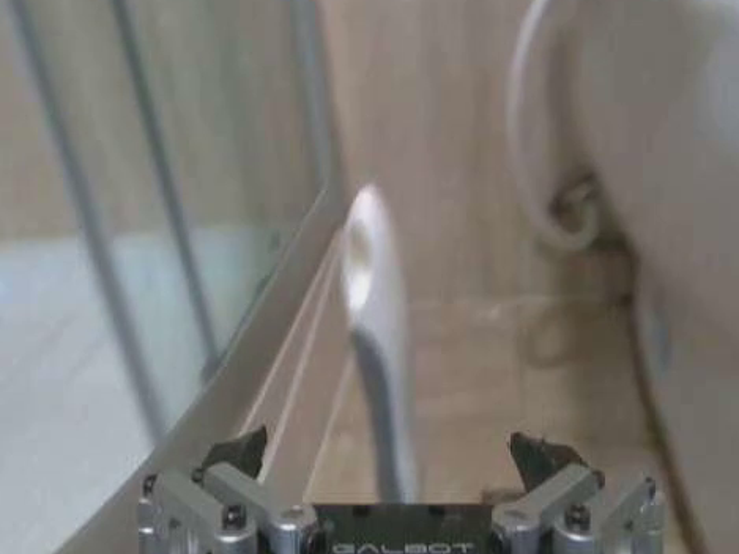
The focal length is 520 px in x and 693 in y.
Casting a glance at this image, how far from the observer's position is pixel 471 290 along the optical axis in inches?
35.23

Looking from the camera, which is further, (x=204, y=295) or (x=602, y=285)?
(x=602, y=285)

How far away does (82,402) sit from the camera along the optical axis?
0.699 m

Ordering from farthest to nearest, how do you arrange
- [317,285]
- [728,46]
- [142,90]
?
[317,285] > [142,90] > [728,46]

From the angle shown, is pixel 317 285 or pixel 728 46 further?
pixel 317 285

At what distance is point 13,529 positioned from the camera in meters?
0.570

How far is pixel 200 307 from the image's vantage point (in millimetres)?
461

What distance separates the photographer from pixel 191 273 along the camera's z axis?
462 mm

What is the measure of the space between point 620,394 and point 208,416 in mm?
580

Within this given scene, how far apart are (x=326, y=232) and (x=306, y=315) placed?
0.131 metres

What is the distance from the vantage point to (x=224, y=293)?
1.633ft

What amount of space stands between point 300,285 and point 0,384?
0.491 meters

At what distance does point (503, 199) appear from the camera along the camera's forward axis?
32.73 inches

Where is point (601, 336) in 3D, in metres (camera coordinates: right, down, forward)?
(0.372, 0.071, 0.818)

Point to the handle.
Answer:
(374, 328)

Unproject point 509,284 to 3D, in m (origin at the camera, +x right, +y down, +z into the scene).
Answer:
(0.238, 0.009, 0.873)

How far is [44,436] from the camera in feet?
2.184

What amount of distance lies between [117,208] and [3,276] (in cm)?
74.9
